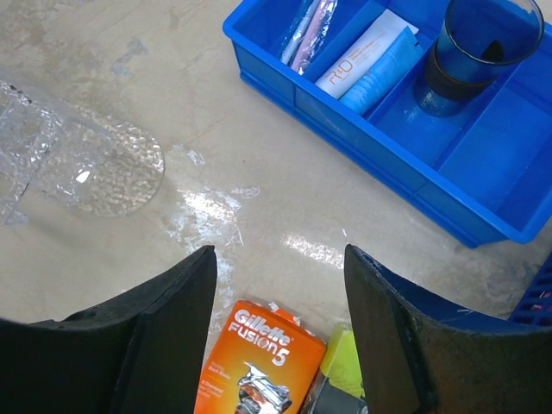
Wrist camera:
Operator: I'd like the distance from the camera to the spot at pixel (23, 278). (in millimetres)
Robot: 377
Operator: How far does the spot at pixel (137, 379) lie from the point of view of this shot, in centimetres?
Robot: 6.9
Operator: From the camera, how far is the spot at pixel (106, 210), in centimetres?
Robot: 38.8
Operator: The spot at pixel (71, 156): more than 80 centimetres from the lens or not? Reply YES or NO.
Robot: NO.
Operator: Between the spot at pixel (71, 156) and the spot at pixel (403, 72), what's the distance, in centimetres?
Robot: 40.2
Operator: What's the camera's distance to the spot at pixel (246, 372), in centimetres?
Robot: 32.5
